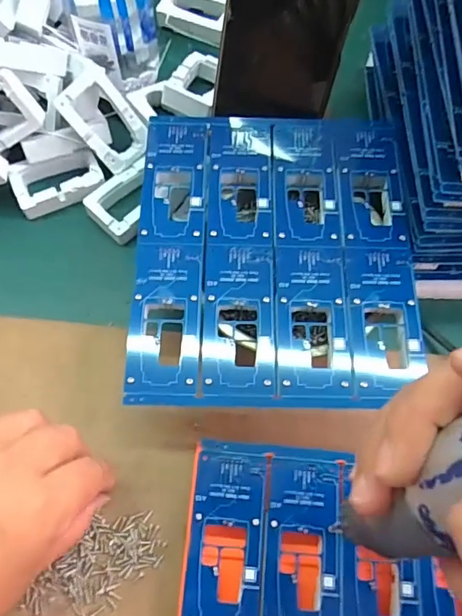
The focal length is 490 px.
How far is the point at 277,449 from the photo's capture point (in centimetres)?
27.9

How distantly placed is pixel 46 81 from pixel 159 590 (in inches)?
12.96

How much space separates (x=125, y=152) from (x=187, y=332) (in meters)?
0.166

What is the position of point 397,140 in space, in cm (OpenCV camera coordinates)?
(10.8, -10.9, 32.1)

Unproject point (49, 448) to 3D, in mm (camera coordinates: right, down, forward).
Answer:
(-87, 67, 235)

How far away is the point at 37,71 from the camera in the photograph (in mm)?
332

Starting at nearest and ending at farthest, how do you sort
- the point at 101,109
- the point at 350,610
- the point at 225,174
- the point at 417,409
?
the point at 417,409 → the point at 350,610 → the point at 225,174 → the point at 101,109

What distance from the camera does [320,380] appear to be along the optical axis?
0.857 feet

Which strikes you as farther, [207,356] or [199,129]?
[199,129]

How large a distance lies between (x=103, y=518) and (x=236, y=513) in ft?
0.252

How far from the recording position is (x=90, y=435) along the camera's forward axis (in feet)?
0.955

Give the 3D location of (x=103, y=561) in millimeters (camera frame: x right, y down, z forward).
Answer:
(-70, 140, 269)

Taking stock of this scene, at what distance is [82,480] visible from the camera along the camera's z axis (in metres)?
0.232

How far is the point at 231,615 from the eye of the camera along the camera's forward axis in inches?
9.74

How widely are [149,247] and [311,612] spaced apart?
21.4 cm

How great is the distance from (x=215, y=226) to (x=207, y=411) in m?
0.113

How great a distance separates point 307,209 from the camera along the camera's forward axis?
0.995 ft

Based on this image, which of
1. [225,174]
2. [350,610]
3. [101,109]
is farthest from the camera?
[101,109]

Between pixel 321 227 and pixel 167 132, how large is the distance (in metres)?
0.118

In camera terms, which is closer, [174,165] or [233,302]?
[233,302]

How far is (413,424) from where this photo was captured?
150mm

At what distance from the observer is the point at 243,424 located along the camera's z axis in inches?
11.86
